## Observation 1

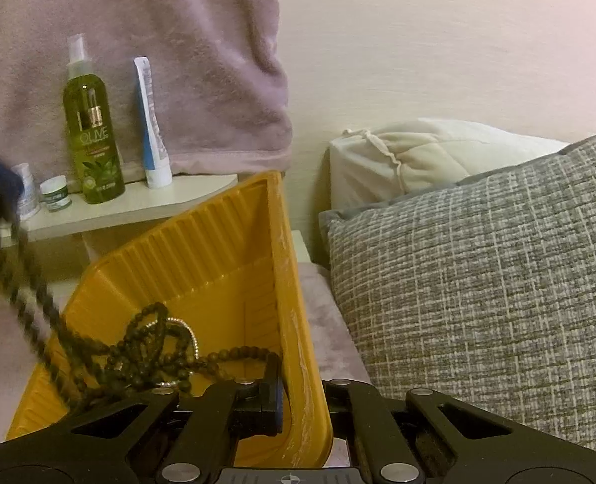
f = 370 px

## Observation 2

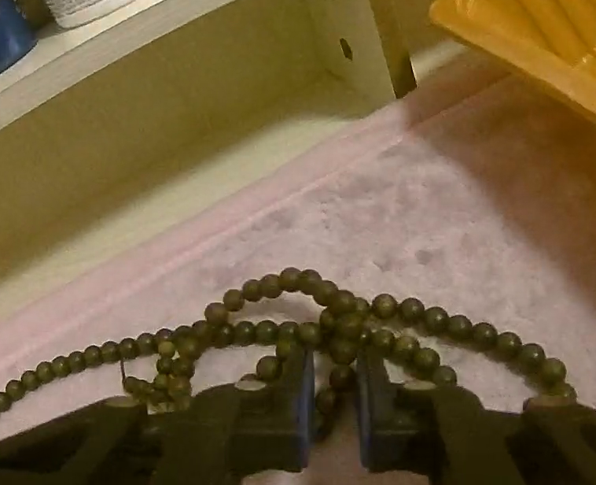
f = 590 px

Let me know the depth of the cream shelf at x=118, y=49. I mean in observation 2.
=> 19.5 centimeters
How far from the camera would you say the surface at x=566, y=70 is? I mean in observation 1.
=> 42.5 centimeters
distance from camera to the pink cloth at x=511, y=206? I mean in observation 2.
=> 18.9 centimeters
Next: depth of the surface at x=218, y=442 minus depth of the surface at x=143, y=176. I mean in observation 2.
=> -22.4 centimeters
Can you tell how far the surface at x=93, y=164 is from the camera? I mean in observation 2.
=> 30.3 centimeters
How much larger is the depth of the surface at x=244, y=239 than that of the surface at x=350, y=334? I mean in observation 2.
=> 6.4 centimeters
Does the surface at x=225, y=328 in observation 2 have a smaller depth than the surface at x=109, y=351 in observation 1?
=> Yep
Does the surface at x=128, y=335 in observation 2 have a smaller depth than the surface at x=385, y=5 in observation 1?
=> Yep
